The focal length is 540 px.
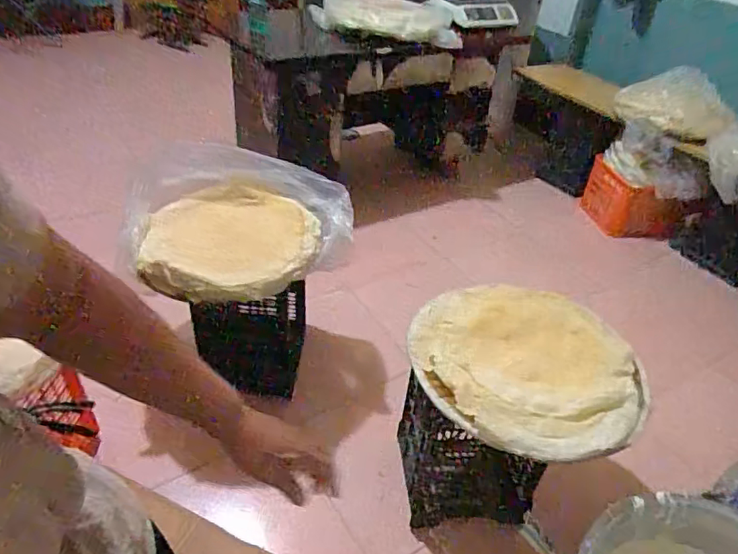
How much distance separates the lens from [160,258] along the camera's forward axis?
1305 mm

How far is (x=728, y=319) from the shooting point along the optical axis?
177.2cm

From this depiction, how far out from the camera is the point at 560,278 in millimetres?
2121

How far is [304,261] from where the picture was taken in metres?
1.440

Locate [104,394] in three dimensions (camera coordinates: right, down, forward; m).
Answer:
(-0.737, 0.329, 1.494)

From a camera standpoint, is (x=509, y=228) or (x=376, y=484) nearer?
(x=376, y=484)

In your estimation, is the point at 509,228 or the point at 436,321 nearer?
the point at 436,321

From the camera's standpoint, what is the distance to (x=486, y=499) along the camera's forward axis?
1.402 meters

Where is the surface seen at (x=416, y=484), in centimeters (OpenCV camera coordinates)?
(13.0, 56.7, 146.6)

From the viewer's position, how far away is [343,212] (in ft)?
5.107

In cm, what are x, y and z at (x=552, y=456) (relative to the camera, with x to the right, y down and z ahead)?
(35.7, 35.0, 104.6)

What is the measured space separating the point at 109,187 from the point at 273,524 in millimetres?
1028

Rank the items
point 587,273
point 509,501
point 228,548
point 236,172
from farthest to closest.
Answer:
point 587,273, point 236,172, point 509,501, point 228,548

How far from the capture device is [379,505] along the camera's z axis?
4.777 feet

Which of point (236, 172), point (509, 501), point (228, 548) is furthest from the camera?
point (236, 172)

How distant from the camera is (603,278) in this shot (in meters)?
2.047

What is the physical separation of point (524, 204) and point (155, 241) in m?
1.448

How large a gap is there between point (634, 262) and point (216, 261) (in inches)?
58.43

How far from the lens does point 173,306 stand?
1299 millimetres

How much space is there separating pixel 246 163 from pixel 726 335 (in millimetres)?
1629

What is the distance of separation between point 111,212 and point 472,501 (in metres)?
1.214

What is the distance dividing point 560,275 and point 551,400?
40.90 inches

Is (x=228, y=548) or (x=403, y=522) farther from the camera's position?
(x=403, y=522)
